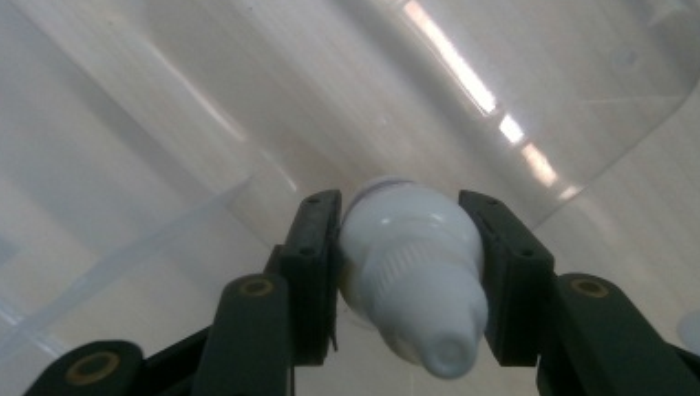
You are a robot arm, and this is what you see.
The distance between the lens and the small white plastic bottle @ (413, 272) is 2.7 in.
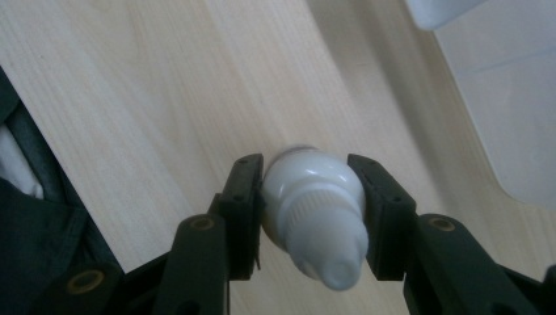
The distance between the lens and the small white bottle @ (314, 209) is 2.7 in.
